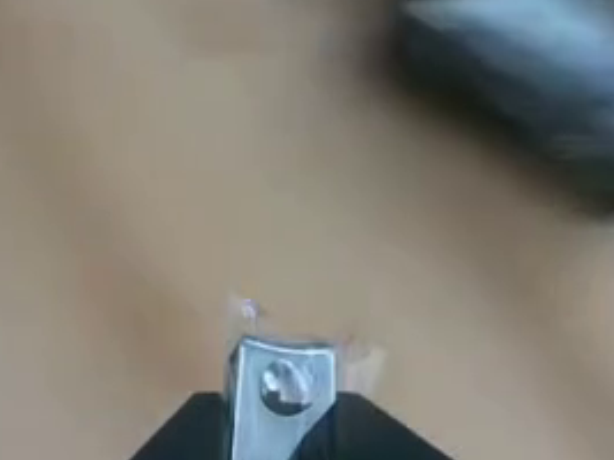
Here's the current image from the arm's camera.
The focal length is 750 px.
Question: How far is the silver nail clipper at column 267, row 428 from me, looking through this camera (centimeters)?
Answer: ~9.3 cm

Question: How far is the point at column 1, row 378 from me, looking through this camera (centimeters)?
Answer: ~21.3 cm

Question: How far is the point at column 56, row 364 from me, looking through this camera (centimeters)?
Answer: ~22.0 cm

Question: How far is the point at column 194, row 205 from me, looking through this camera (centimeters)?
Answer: ~26.1 cm

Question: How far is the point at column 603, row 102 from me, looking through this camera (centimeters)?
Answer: ~30.9 cm

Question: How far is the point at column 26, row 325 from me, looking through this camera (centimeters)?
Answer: ~22.4 cm

